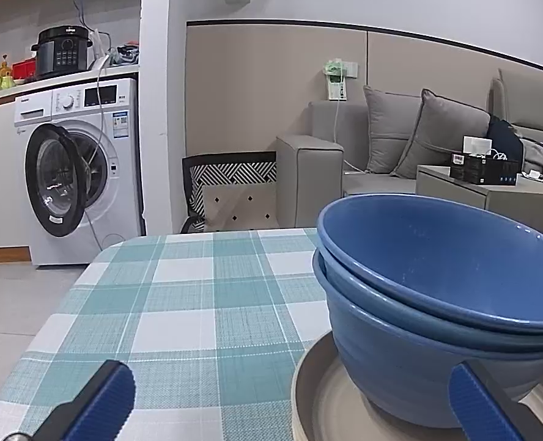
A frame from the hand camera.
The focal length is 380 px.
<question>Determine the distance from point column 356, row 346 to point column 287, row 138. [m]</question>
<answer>1.65 m.</answer>
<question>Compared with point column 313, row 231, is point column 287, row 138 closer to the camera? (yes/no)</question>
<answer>No.</answer>
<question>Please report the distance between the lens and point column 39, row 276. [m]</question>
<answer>1.52 m.</answer>
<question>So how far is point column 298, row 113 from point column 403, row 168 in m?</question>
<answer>0.68 m.</answer>
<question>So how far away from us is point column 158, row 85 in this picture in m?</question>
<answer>1.48 m.</answer>
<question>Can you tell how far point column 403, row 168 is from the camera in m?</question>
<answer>1.75 m.</answer>
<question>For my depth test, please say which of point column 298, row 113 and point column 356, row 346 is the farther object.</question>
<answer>Point column 298, row 113.</answer>
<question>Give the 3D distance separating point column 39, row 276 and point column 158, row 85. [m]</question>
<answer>1.03 m.</answer>
